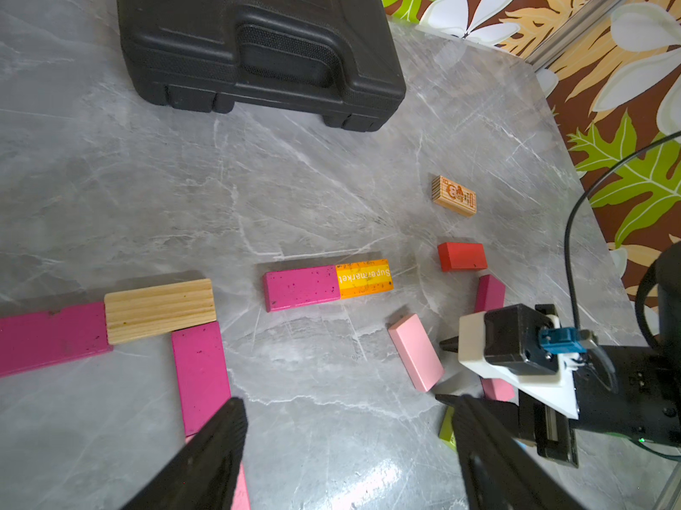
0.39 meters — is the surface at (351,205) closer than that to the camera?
Yes.
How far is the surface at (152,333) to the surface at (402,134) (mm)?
320 millimeters.
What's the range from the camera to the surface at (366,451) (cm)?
23.4 centimeters.
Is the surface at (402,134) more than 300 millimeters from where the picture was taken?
Yes.
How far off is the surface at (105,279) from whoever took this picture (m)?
0.193 meters.
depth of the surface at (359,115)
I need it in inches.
11.3 inches.
